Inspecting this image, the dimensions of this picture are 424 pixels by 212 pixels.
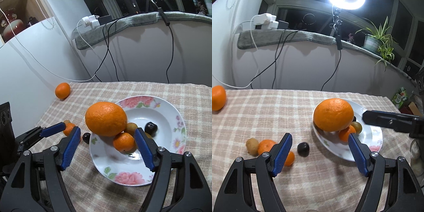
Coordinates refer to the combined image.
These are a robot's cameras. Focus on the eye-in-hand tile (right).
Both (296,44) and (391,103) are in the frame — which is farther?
(391,103)

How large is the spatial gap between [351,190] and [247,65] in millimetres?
561

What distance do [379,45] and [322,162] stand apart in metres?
0.661

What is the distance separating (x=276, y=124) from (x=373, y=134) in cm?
23.6

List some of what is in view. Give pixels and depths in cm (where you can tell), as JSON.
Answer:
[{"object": "orange mandarin", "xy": [266, 145], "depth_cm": 13.6}, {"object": "dark fruit", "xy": [303, 149], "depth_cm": 16.1}, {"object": "checked cloth", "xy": [256, 114], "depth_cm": 21.3}, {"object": "small brown fruit", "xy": [251, 145], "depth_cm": 13.4}, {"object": "lone mandarin", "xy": [216, 97]}]

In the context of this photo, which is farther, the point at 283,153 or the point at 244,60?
the point at 244,60

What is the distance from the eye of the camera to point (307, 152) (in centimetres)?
16.4

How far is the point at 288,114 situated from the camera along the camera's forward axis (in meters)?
0.240

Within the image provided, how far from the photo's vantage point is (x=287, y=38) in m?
0.330

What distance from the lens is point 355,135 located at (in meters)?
0.107

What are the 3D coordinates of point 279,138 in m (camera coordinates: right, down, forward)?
(-0.078, 0.065, 0.184)

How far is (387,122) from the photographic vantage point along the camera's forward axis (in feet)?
0.322

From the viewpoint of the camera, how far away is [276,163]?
68mm

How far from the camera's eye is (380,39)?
408mm

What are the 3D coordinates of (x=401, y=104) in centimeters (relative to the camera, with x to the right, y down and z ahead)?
(73.7, -1.5, 66.5)

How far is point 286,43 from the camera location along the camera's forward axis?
0.347 metres

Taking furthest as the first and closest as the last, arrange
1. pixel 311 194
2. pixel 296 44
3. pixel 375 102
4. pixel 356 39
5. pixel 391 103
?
pixel 356 39, pixel 391 103, pixel 375 102, pixel 296 44, pixel 311 194

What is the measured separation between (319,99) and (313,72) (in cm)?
21.2
